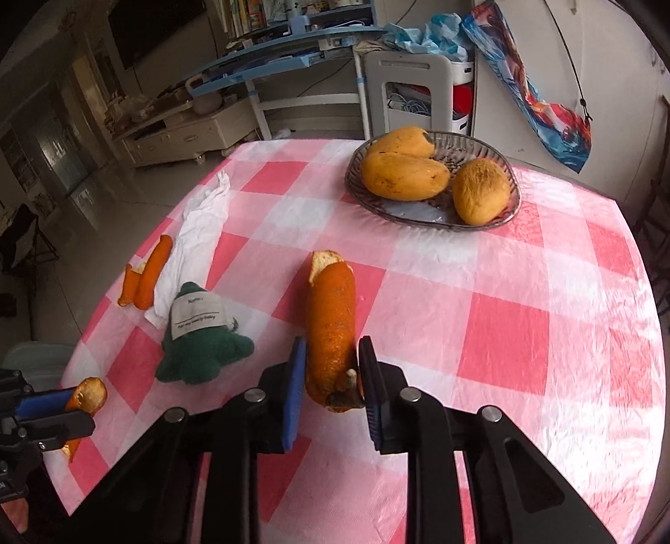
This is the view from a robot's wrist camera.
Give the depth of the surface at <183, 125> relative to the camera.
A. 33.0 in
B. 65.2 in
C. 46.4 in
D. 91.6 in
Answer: C. 46.4 in
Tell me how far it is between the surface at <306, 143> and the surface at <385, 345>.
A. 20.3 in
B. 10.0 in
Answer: B. 10.0 in
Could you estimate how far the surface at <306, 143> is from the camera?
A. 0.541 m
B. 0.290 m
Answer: B. 0.290 m
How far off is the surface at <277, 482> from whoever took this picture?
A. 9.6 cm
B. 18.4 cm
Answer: A. 9.6 cm
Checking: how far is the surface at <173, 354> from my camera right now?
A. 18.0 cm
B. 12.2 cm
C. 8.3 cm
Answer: B. 12.2 cm
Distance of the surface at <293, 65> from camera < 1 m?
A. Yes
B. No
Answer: A. Yes
